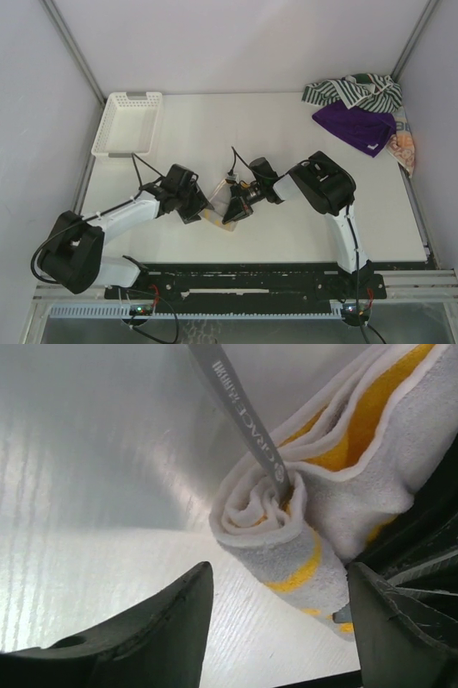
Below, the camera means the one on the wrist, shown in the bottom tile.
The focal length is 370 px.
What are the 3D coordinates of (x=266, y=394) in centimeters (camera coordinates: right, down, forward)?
(1.5, -4.6, 14.2)

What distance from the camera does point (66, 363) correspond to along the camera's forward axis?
11.5cm

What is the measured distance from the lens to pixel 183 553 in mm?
171

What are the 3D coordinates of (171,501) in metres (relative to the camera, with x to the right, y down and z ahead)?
(-0.023, -0.006, 0.154)

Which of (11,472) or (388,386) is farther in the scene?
(388,386)

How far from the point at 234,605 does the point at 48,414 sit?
0.129 metres

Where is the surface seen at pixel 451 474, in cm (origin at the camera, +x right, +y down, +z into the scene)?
(10.9, -2.0, 16.7)

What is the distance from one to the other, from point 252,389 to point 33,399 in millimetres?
69

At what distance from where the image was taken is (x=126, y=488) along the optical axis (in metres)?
0.144

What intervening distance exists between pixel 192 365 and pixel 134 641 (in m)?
0.090

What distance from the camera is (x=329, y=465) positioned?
15.7 centimetres

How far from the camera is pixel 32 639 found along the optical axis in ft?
0.546

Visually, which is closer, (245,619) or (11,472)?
(11,472)

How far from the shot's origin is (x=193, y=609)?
0.114m

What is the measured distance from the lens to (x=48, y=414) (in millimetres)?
121

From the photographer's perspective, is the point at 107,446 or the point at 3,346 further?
the point at 107,446

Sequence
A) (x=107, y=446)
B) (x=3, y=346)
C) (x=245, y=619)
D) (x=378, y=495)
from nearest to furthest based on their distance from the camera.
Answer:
(x=3, y=346), (x=107, y=446), (x=378, y=495), (x=245, y=619)

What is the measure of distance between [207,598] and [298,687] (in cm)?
20.6

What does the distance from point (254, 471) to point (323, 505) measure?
1.48 inches

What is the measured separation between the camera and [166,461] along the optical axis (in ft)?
0.470

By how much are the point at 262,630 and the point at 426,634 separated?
165mm

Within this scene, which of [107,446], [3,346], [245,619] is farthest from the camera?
[245,619]

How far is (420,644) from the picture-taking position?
0.216 feet
